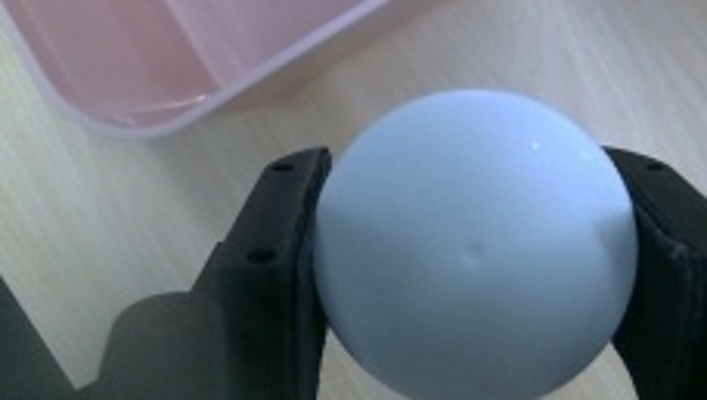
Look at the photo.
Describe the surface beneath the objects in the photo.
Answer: It is a light, pale surface with a wood-grain look.
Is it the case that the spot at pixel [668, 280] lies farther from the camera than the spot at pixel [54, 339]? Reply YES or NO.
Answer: NO
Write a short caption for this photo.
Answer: Robot gripper holding a pale blue ball
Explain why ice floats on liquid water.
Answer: Ice floats because water expands as it freezes, making ice less dense than liquid water.
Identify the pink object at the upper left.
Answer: It is an open plastic container, like a box or tray, that is only partly in view.
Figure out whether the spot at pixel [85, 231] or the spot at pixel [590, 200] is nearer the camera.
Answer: spot at pixel [590, 200]
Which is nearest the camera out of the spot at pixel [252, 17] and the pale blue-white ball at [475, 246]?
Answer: pale blue-white ball at [475, 246]
